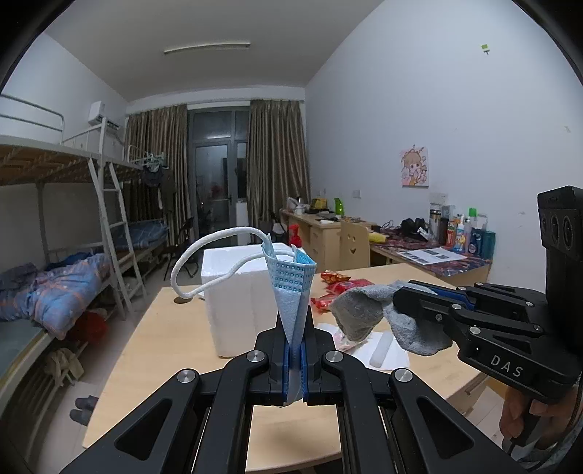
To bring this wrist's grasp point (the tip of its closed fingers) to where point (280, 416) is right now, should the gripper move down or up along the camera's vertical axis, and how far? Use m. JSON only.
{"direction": "down", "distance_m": 0.179}

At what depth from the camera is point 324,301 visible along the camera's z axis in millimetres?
509

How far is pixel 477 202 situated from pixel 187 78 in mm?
4070

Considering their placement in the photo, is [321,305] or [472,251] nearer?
[321,305]

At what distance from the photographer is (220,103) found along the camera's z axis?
123.59 inches

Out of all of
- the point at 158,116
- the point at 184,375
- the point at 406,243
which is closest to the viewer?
the point at 184,375

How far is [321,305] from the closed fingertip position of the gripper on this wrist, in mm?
386

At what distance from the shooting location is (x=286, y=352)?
0.278ft

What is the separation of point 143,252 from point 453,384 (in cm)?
294.8

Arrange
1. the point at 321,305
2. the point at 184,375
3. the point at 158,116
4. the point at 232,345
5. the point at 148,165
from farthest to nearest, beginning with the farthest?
1. the point at 158,116
2. the point at 148,165
3. the point at 321,305
4. the point at 232,345
5. the point at 184,375

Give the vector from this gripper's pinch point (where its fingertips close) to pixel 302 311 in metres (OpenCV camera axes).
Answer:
(0.004, -0.012, -0.043)

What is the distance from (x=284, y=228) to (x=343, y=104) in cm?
194.3

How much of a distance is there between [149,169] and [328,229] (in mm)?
2314

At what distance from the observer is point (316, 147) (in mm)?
3240

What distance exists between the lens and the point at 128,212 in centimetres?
307.8

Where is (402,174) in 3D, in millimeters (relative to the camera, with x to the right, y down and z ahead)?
(870, -630, 1552)

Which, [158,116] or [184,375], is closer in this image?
[184,375]

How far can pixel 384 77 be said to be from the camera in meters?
1.43

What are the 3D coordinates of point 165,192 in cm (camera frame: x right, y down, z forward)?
(-194.2, -93.7, 293.3)

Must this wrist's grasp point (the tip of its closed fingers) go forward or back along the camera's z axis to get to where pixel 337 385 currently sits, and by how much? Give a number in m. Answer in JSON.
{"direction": "back", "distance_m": 0.061}

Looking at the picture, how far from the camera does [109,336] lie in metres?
1.29

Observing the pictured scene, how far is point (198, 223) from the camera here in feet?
12.03

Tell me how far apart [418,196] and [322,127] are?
84.04 inches

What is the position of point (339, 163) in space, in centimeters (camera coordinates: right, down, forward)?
(57.2, -113.1, 260.5)

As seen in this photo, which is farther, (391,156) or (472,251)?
(391,156)

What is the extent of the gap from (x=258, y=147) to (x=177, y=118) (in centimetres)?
155.8

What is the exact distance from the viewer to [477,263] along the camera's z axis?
79.6 cm
